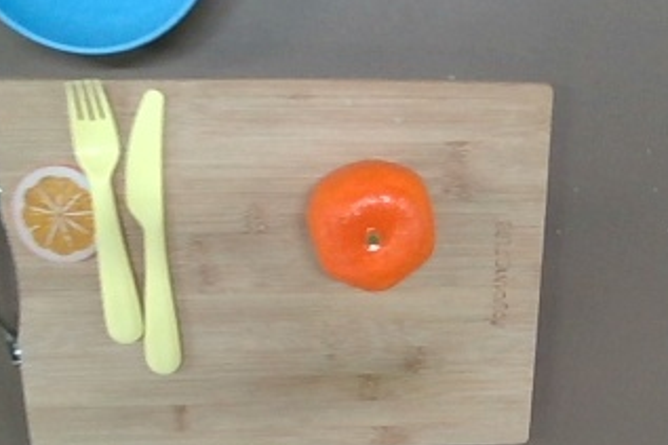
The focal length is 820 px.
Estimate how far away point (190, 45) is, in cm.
47.6
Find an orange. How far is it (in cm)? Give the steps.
Location: (367, 214)
Endpoints: (352, 163), (393, 285)
Apparent size = √((393 − 352)² + (285 − 163)²) = 129 px
True size ≈ 7.2 cm
Depth = focal length × true size / apparent size = 820 × 7.2 / 129 = 45.8 cm
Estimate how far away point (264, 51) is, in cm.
48.1
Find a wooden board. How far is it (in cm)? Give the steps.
Location: (298, 359)
Endpoints: (15, 267), (540, 267)
Apparent size = 540 − 15 = 525 px
True size ≈ 32.3 cm
Depth = focal length × true size / apparent size = 820 × 32.3 / 525 = 50.4 cm
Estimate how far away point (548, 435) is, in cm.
57.0
